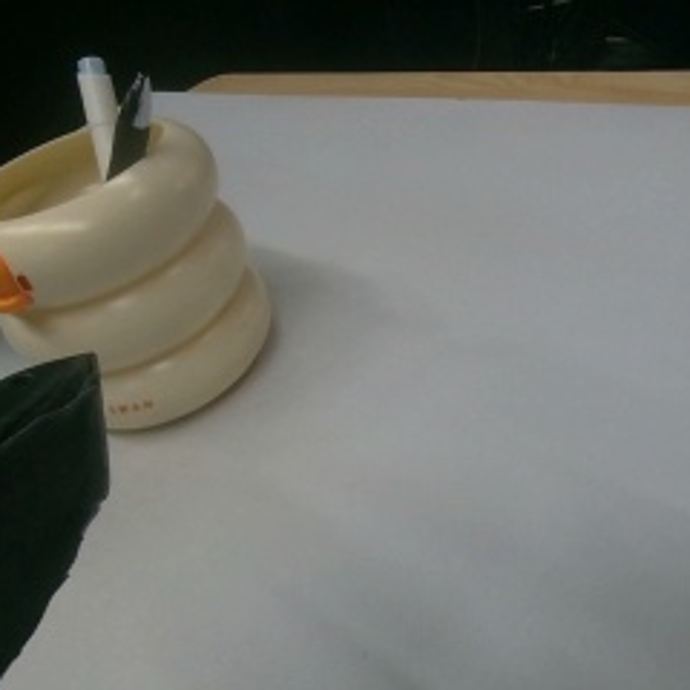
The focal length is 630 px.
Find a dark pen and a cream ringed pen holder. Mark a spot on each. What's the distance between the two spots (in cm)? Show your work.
Dark pen: pixel (130, 136), depth ~ 20.8 cm
Cream ringed pen holder: pixel (113, 277), depth ~ 20.7 cm
Gap in the image plane ~ 4.7 cm
Depth gap = 20.8 - 20.7 = 0.1 cm
Distance = sqrt(gap in the image plane**2 + depth gap**2) = sqrt(4.7**2 + 0.1**2) = 4.7 cm
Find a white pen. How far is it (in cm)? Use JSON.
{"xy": [96, 90], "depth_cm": 24.5}
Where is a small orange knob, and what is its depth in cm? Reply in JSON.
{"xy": [4, 288], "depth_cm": 19.8}
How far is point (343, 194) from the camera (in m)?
0.376
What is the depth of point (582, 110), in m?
0.380
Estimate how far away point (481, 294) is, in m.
0.270
